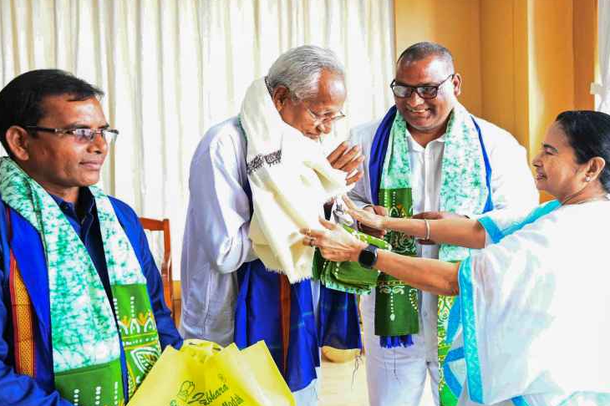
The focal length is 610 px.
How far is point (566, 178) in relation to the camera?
5.43 feet

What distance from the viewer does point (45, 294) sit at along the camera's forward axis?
128cm

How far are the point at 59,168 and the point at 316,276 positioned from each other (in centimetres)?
84

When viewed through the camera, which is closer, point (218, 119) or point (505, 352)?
point (505, 352)

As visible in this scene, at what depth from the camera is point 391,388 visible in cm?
235

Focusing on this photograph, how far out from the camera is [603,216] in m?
1.60

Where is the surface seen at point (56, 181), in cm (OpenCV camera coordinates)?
(-57, -5, 138)

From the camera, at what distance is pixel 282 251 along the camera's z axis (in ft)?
5.43

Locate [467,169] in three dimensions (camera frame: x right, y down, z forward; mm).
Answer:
(596, -124, 2258)

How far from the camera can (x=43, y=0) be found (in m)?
4.53

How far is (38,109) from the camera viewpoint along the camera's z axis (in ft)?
4.32

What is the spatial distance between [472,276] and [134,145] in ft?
11.9

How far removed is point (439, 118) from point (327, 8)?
291 centimetres

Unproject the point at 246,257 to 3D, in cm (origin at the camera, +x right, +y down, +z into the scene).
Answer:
(-17, 16, 175)

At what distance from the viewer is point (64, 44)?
4573mm

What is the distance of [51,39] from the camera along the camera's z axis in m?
4.57

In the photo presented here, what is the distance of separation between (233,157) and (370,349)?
108 centimetres

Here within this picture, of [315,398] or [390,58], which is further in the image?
[390,58]

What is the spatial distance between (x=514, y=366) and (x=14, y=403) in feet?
3.89

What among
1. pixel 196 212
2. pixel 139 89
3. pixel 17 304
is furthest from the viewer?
pixel 139 89

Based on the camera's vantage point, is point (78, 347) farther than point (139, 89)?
No

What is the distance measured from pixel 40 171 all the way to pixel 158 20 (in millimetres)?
3630

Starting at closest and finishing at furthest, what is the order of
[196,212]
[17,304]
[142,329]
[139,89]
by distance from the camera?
1. [17,304]
2. [142,329]
3. [196,212]
4. [139,89]
